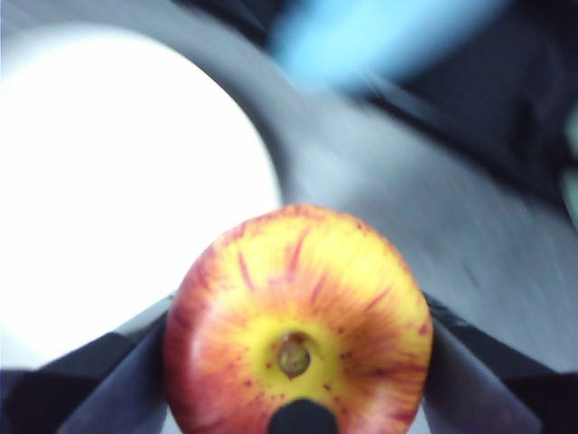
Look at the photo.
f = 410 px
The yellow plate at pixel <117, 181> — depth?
About 24.2 centimeters from the camera.
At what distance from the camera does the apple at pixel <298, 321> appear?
The depth is 8.9 centimeters.
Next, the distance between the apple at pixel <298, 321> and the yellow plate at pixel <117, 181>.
roughly 19.2 centimeters
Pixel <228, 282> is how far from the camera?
It's roughly 8.9 centimeters from the lens.
